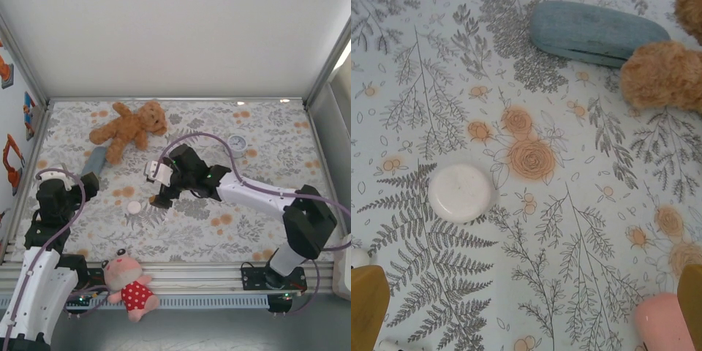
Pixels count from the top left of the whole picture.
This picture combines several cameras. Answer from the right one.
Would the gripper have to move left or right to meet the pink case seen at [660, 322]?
right
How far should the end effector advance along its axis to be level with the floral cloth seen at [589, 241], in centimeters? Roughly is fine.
13
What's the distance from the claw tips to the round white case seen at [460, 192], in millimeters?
150
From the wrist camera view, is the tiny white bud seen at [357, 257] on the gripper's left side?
yep
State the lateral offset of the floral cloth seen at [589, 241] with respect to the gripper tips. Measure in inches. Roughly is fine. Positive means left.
-2
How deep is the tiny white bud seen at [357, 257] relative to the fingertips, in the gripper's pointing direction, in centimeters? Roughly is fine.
9
